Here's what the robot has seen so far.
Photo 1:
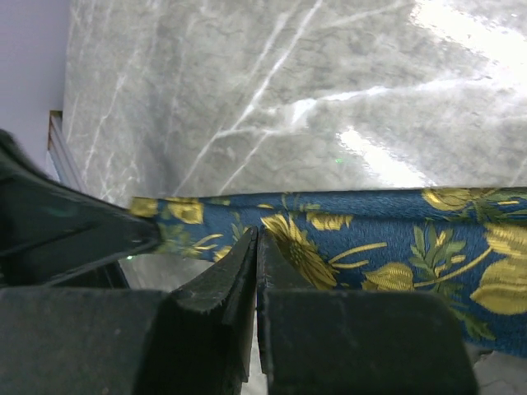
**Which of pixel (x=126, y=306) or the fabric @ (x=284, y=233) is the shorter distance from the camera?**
pixel (x=126, y=306)

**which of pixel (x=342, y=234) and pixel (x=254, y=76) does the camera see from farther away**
pixel (x=254, y=76)

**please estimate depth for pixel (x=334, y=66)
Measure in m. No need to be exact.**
~0.13 metres

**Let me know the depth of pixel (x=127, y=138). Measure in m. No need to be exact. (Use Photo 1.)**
~0.30 metres

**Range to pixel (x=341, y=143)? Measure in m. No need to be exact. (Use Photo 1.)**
~0.13 metres

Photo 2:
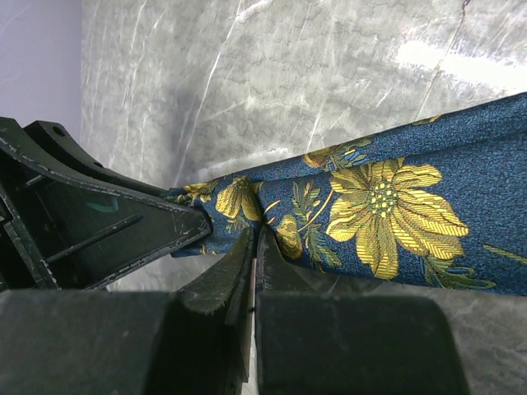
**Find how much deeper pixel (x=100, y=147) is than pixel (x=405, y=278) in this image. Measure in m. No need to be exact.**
~0.32 metres

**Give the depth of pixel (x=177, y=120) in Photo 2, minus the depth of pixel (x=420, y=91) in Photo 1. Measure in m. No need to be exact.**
0.12 metres

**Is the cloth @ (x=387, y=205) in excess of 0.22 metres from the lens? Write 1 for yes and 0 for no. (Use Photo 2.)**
0

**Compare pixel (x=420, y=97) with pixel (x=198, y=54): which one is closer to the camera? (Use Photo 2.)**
pixel (x=420, y=97)

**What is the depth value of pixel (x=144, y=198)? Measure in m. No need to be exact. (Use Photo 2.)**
~0.17 metres

